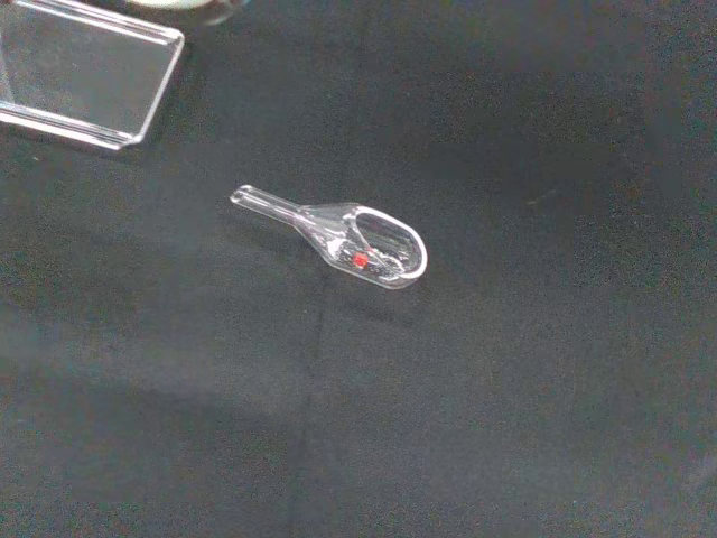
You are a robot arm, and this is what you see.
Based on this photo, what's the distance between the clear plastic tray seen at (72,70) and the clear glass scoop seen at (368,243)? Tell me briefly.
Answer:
approx 197 mm
